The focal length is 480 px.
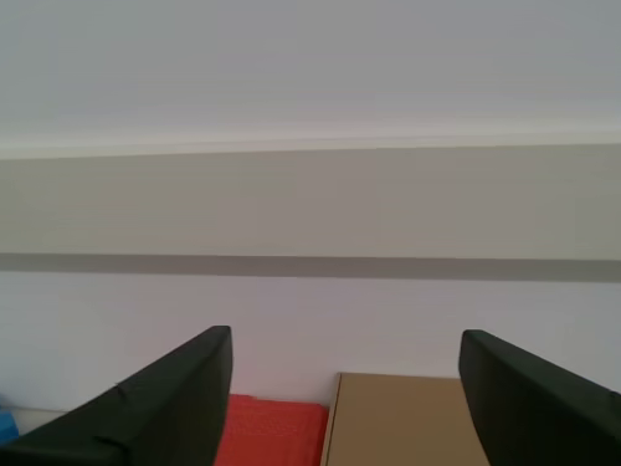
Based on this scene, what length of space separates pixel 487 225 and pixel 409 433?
246 mm

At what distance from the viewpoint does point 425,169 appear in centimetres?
38.9

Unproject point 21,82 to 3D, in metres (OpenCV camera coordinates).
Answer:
(-0.281, -0.146, 0.469)

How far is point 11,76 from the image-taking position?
1.538 ft

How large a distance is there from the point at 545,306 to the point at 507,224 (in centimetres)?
12.9

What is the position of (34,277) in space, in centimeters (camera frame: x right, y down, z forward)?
(-32.0, 5.2, 54.6)

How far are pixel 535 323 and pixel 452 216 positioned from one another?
16.8cm

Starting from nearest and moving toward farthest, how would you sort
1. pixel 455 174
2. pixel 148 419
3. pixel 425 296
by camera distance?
pixel 148 419
pixel 455 174
pixel 425 296

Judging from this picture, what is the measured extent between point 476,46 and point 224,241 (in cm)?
27.2

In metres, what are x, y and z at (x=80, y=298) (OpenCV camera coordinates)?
(-0.267, 0.076, 0.547)

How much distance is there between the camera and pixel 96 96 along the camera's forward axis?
0.459 metres

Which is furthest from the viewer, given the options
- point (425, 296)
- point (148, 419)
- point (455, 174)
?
point (425, 296)

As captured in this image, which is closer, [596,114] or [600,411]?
[600,411]

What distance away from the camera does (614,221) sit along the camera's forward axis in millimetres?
380

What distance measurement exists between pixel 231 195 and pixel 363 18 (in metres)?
0.184

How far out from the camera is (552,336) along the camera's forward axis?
48.0 cm

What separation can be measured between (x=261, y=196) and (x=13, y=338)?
0.410 meters

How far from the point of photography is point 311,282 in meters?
0.512

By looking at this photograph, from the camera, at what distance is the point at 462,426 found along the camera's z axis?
1.653 feet

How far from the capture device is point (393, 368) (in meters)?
0.530

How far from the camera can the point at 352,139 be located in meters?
0.425

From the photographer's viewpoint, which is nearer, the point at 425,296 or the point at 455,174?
the point at 455,174

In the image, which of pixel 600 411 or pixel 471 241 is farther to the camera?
pixel 471 241
